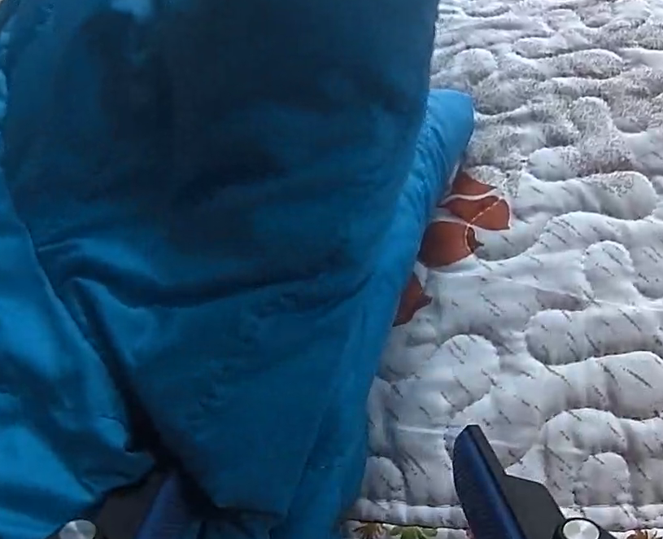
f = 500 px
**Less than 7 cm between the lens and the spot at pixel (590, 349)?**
no

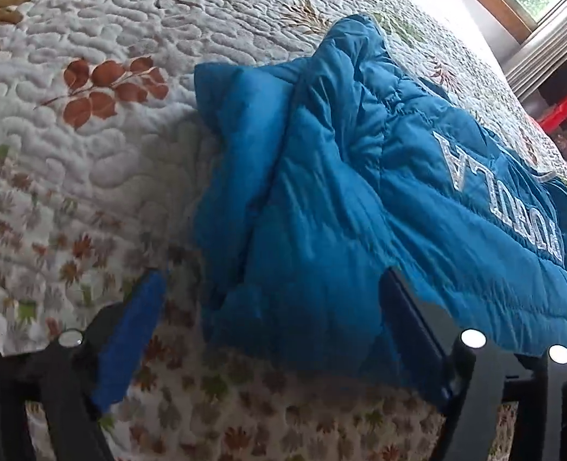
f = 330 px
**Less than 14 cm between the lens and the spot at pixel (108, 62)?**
no

